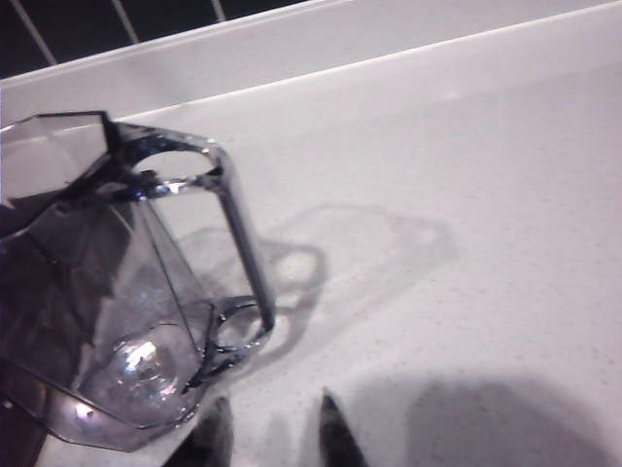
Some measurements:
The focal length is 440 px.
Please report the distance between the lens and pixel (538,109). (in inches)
around 10.9 in

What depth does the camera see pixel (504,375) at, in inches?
around 6.1 in

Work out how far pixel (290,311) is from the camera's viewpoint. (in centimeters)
around 19.8 cm

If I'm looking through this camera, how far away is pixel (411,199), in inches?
around 9.3 in

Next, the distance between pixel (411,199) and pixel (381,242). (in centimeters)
around 3.5 cm

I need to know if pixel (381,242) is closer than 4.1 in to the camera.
no

